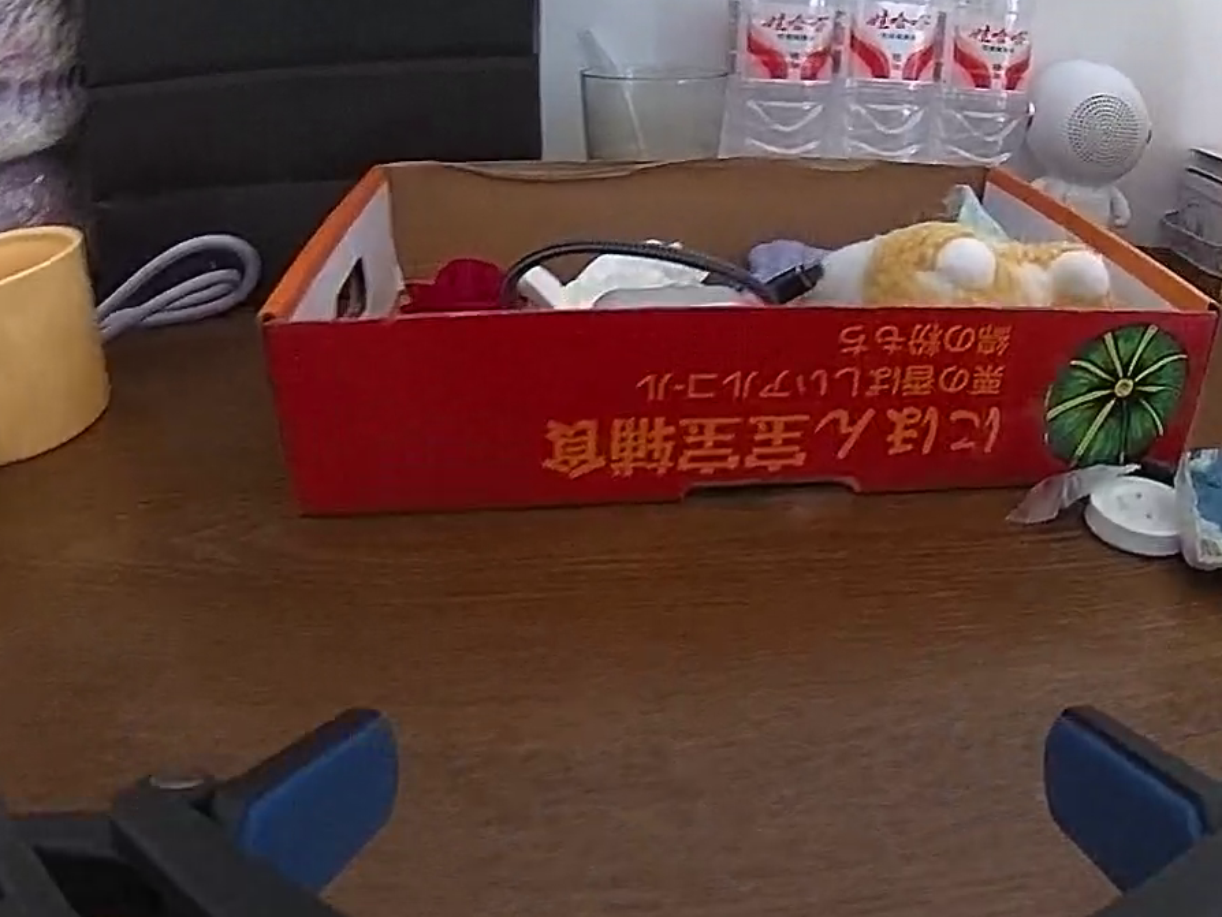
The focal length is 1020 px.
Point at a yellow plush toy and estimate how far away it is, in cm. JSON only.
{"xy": [930, 263], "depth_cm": 35.1}
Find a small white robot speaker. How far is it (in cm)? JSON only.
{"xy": [1088, 133], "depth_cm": 57.2}
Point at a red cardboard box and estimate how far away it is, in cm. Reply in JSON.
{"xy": [496, 405], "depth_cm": 30.9}
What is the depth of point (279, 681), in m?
0.251
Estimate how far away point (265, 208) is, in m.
0.490
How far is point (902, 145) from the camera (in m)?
0.583
